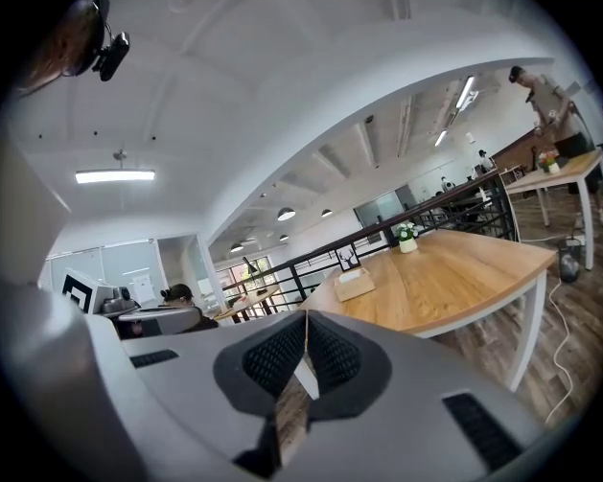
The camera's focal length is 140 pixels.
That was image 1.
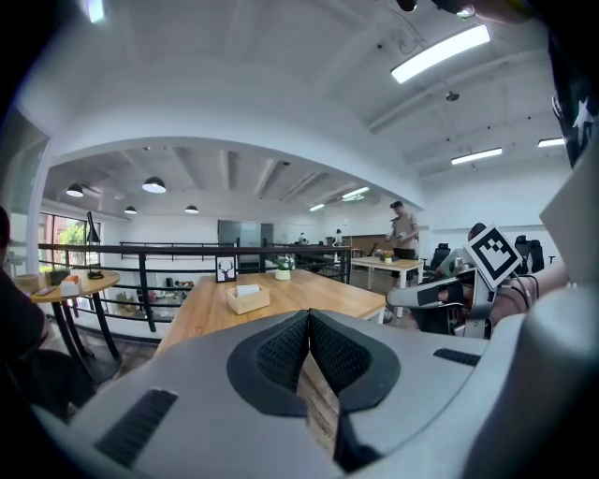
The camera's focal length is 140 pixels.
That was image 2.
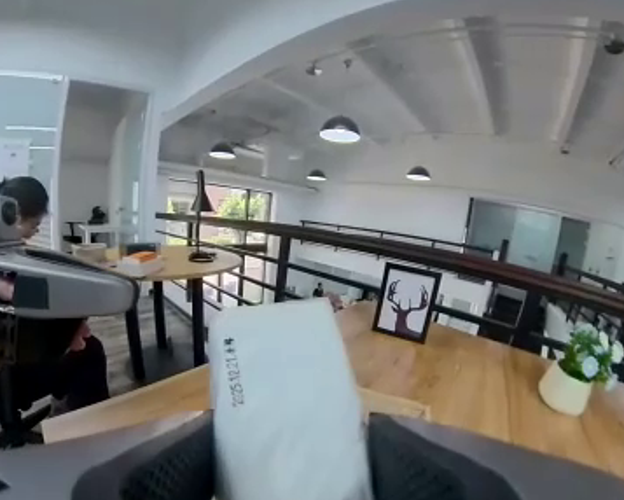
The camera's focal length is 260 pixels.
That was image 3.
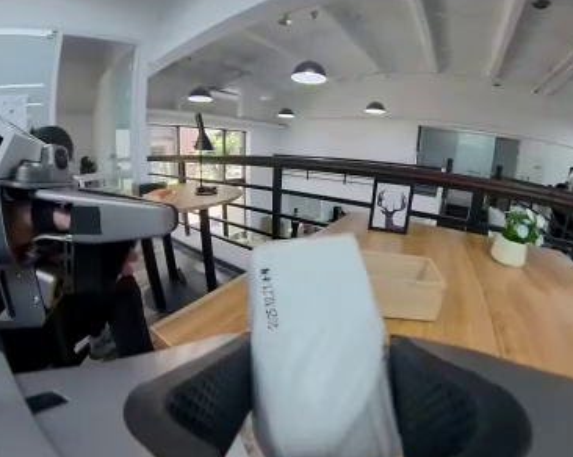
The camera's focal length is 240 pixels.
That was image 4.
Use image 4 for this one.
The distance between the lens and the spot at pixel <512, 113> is 3.63 m.
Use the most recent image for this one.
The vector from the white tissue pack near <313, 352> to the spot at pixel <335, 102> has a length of 7.10 m.
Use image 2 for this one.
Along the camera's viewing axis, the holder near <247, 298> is 0.55 m out.
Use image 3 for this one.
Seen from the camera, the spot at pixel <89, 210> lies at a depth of 4.14 m.
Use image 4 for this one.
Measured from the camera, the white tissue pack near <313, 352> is 0.08 m away.
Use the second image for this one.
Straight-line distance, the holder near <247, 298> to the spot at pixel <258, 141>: 1.67 m.
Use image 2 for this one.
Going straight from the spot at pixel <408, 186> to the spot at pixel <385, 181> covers 1.25 m.
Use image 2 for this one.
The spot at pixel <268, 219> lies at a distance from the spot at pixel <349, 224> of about 3.74 m.
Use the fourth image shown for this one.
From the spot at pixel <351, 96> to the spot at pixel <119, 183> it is 5.77 m.
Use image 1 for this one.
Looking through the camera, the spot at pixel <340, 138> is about 3.61 m away.
